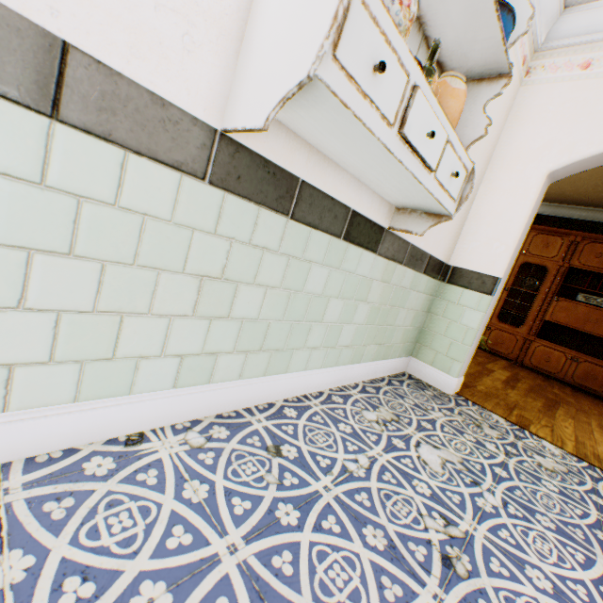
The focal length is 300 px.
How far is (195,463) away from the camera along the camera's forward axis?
109 centimetres

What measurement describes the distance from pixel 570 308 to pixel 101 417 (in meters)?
6.90

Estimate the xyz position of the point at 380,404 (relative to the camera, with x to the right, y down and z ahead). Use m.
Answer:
(0.54, 0.71, 2.07)

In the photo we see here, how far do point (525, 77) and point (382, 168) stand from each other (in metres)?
2.46

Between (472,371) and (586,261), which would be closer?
(472,371)

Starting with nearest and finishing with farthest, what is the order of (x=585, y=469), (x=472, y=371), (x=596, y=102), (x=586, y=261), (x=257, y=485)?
(x=257, y=485) → (x=585, y=469) → (x=596, y=102) → (x=472, y=371) → (x=586, y=261)

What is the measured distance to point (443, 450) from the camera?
174 cm

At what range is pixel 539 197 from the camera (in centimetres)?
255

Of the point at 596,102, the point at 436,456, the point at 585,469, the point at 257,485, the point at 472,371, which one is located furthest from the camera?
the point at 472,371

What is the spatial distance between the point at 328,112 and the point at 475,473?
1.85 m

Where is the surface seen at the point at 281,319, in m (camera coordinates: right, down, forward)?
(-0.10, 0.09, 1.50)

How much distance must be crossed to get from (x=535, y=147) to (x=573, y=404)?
3472mm

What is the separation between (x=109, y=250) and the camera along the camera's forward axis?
882 mm

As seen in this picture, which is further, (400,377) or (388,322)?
(400,377)

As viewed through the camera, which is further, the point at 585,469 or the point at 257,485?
the point at 585,469

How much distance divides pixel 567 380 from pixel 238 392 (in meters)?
6.29

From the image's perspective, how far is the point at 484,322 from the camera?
276 centimetres

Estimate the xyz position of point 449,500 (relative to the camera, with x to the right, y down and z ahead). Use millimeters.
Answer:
(656, 880, 1332)

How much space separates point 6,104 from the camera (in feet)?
2.14

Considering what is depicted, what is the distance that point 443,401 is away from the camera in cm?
253

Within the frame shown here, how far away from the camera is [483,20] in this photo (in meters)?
1.28

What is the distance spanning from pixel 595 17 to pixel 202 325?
3562mm

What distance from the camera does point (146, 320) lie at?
103cm
